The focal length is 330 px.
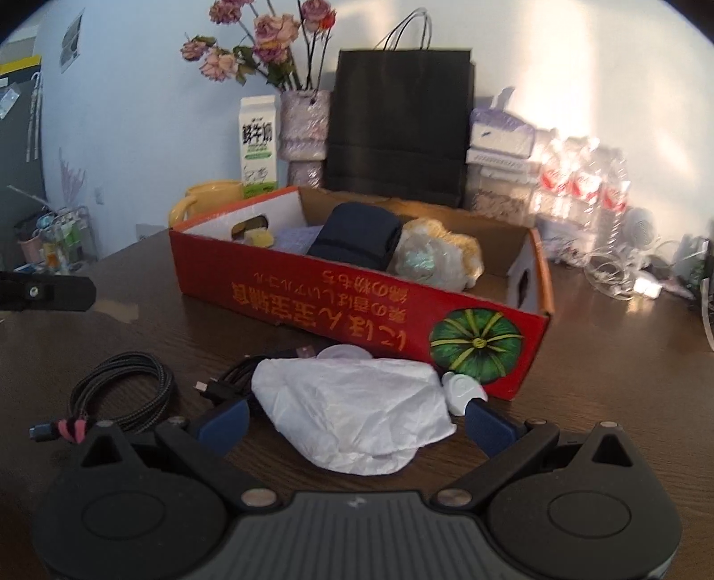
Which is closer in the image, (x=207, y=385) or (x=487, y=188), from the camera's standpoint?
(x=207, y=385)

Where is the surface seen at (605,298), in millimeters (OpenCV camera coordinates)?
(350, -34, 374)

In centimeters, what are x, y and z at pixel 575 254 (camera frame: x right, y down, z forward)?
(35.8, -11.1, 45.3)

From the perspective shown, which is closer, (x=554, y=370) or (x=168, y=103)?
(x=554, y=370)

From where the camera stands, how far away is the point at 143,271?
36.7 centimetres

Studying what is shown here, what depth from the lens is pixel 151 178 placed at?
0.960 metres

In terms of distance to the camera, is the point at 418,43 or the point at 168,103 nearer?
the point at 418,43

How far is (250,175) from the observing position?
591mm

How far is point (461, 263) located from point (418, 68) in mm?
410

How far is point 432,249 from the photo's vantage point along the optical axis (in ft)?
0.913

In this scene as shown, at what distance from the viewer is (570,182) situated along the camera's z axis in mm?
471

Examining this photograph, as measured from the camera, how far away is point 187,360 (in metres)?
0.230

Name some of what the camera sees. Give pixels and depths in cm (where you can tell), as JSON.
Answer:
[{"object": "white crumpled bag", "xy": [352, 415], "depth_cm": 17.3}, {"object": "coiled black cable", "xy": [120, 388]}, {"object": "dark pouch", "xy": [357, 236], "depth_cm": 28.4}, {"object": "black USB cable", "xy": [232, 379]}, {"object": "clear wrapped ball", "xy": [424, 263]}, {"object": "red cardboard box", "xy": [321, 307], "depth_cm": 23.6}]

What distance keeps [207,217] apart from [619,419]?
428mm

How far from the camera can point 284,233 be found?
0.322 meters

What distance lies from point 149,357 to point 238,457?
10.9 centimetres

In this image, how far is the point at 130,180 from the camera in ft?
3.331

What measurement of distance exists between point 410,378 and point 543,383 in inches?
4.52
